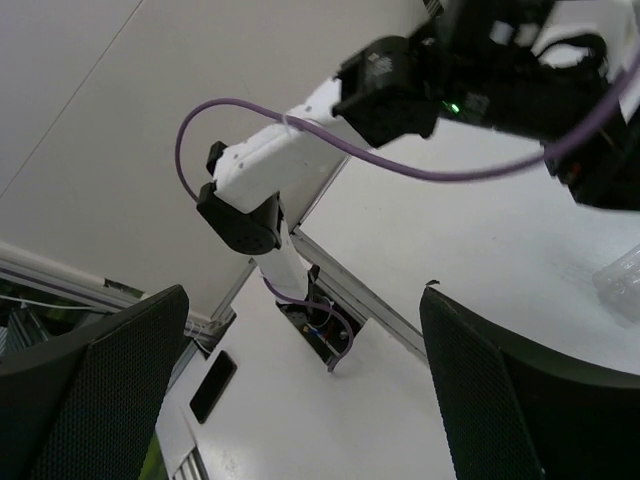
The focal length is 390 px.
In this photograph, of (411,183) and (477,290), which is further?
(411,183)

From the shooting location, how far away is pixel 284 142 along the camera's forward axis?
0.379 m

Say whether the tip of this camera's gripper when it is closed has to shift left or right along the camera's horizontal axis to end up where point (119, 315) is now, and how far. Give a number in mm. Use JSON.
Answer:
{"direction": "left", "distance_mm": 50}

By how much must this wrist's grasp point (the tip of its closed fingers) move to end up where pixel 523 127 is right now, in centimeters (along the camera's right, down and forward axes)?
(17.8, -11.7, 17.9)

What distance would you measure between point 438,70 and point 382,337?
0.509 m

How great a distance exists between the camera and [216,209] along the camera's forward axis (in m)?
0.439

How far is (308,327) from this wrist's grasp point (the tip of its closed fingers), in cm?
69.8

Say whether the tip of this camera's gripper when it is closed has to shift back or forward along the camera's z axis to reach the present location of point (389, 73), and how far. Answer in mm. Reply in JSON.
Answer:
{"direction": "forward", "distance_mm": 165}

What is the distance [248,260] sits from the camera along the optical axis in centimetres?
107.5

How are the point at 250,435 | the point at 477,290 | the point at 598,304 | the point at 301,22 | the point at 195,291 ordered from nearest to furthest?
the point at 598,304, the point at 477,290, the point at 250,435, the point at 301,22, the point at 195,291

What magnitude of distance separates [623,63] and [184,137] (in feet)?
2.502

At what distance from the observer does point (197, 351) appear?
41.98 inches

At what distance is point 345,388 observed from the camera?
0.720 m

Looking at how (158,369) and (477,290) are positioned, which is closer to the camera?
(158,369)

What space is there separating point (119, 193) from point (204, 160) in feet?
0.631

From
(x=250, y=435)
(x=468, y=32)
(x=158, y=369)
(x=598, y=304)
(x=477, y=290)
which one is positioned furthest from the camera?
(x=250, y=435)

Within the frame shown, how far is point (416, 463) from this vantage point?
58.4cm

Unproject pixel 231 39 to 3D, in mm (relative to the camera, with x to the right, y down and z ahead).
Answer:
(-185, -431, 810)

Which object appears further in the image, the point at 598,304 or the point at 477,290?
the point at 477,290

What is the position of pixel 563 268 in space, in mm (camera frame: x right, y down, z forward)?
(358, 33, 571)

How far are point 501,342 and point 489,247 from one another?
0.620 m

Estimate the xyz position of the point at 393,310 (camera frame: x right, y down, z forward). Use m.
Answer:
(0.136, 0.120, 0.730)

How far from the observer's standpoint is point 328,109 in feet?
1.136

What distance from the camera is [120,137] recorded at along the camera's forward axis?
0.767 meters

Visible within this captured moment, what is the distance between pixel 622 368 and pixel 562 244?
0.188 meters

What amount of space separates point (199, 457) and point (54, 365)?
961 millimetres

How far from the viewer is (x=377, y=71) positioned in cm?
32.2
